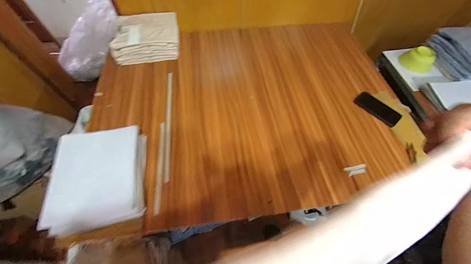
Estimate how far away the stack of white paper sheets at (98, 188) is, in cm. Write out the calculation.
Endpoints: (91, 132), (91, 230)
Physical span ≈ 28.5 cm
Apparent span = 230 - 132 = 98 px
Focal length ≈ 200 px
Depth = focal length * physical span / apparent span = 200 * 28.5 / 98 = 58.2 cm
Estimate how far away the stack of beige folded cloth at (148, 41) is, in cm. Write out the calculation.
Endpoints: (109, 44), (179, 44)
Physical span ≈ 31.5 cm
Apparent span = 179 - 109 = 70 px
Depth = focal length * physical span / apparent span = 200 * 31.5 / 70 = 90.0 cm
